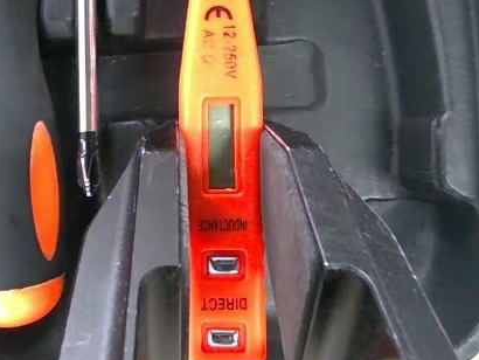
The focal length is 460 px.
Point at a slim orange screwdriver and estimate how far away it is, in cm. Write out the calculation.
Location: (216, 135)
Edge pixels: (180, 102), (262, 100)
Size in pixels = √((262 − 180)² + (102 − 100)²) = 82 px
Physical size ≈ 1.6 cm
Depth = focal length × physical size / size in pixels = 460 × 1.6 / 82 = 9.0 cm
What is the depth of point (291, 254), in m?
0.069
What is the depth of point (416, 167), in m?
0.115
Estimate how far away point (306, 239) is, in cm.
6.3
